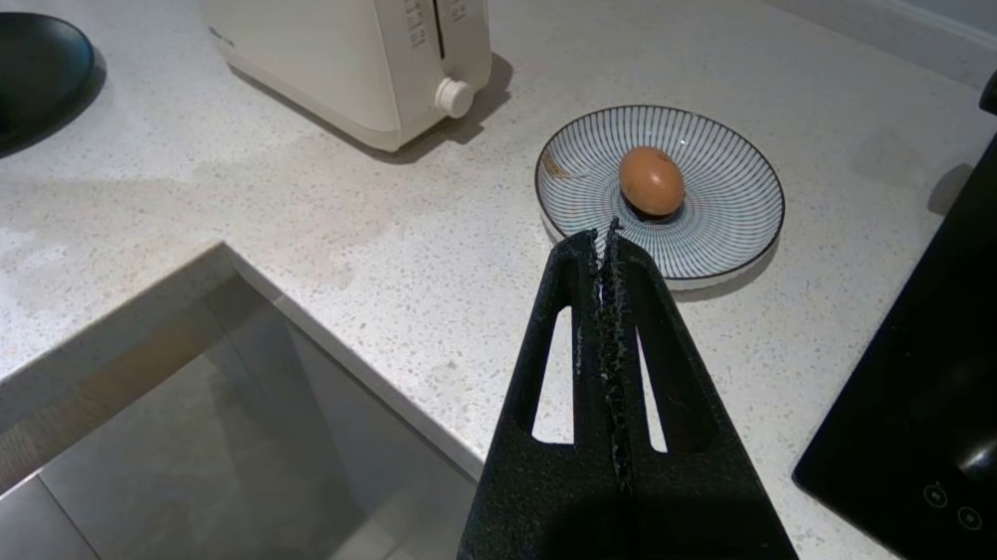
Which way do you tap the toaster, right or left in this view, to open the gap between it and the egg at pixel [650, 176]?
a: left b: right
a
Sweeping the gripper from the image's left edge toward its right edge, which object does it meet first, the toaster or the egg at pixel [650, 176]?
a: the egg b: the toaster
b
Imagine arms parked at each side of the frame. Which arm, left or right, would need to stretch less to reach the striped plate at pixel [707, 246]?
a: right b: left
a
